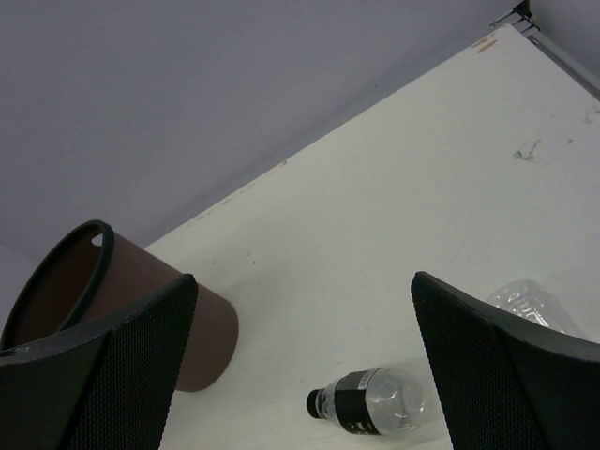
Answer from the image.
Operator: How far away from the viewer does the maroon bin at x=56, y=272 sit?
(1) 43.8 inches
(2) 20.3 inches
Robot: 2
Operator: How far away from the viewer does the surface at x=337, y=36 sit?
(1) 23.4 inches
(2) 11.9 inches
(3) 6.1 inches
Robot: 1
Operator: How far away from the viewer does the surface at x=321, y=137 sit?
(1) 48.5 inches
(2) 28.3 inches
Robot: 2
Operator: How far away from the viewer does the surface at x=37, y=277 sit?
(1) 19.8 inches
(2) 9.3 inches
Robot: 1
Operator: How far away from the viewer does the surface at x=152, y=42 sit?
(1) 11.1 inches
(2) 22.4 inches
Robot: 2
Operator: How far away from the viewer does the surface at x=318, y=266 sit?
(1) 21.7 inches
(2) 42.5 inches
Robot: 1
